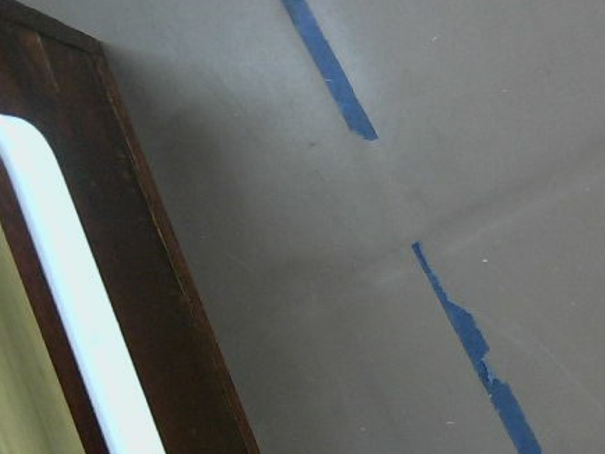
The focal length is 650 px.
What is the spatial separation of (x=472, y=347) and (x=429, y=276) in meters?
0.04

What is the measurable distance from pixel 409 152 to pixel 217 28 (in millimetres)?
114

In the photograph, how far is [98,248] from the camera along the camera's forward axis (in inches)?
10.46

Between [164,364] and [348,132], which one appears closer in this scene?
[164,364]

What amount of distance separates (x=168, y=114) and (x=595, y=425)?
0.25m

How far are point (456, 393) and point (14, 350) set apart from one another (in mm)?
195

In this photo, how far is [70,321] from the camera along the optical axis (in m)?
0.16

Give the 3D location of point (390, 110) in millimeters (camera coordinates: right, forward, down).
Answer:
(40, 301, -53)

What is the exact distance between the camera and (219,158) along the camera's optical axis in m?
0.33

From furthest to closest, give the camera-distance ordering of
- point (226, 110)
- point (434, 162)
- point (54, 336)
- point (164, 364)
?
1. point (226, 110)
2. point (434, 162)
3. point (164, 364)
4. point (54, 336)

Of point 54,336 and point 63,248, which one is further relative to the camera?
point 54,336

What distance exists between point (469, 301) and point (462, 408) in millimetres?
50

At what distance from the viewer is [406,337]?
300 millimetres

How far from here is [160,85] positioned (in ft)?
1.10

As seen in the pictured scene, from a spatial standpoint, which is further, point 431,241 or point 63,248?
point 431,241

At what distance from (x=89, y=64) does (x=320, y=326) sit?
0.565 ft

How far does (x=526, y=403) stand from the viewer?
0.934 ft

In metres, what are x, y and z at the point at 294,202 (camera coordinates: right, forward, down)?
(-0.004, 0.315, -0.012)

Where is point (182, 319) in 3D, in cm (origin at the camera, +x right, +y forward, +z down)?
(-5.7, 30.9, 4.4)

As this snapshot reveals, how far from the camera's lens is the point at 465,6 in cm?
29.1

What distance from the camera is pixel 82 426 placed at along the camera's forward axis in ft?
0.62

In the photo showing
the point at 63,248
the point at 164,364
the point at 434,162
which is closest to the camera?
the point at 63,248

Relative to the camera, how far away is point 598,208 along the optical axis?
27.6 centimetres
